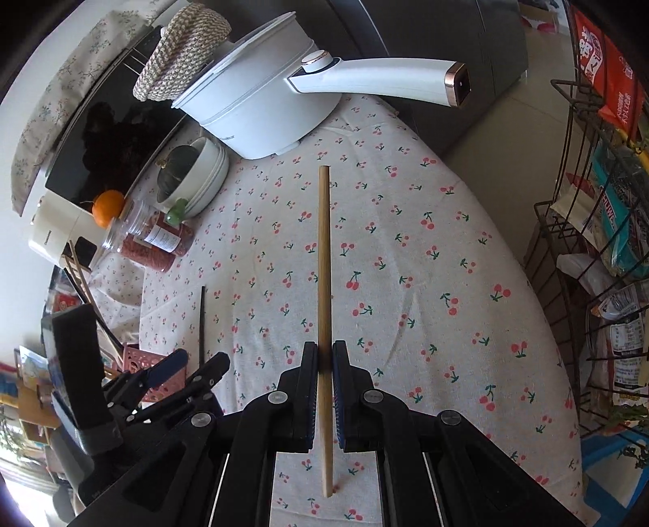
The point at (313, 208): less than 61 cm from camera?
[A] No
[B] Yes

B

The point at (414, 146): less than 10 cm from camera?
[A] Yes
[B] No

B

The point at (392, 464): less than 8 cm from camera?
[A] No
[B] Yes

B

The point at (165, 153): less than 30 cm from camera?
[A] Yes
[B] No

B

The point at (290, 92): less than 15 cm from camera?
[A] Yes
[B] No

B

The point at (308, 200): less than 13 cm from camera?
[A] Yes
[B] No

B

